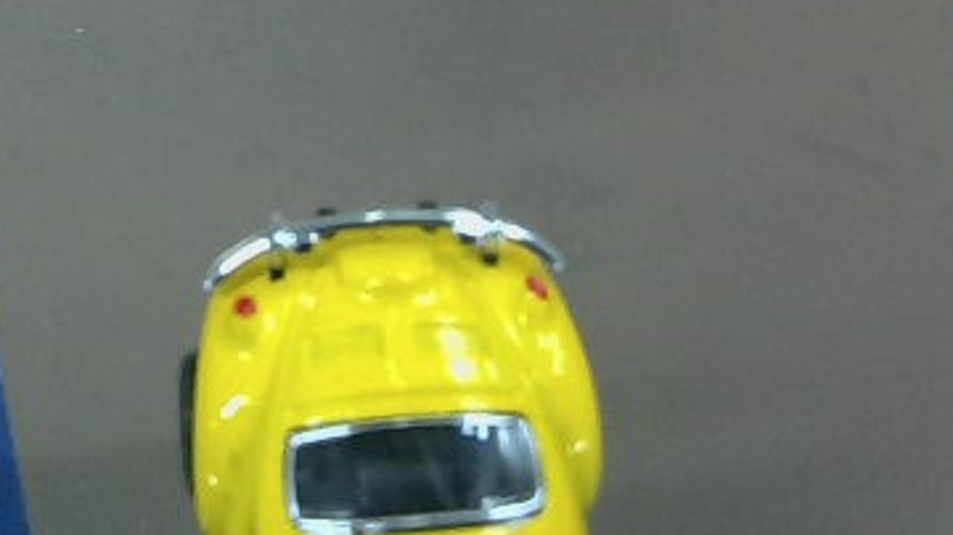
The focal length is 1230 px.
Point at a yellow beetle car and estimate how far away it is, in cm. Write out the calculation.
Location: (393, 427)
Endpoints: (197, 509), (586, 509)
Apparent span = 586 - 197 = 389 px
Actual span ≈ 4.5 cm
Depth = focal length · actual span / apparent span = 1230 · 4.5 / 389 = 14.2 cm
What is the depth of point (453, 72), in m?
0.279
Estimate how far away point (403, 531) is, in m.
0.131
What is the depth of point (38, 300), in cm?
29.0
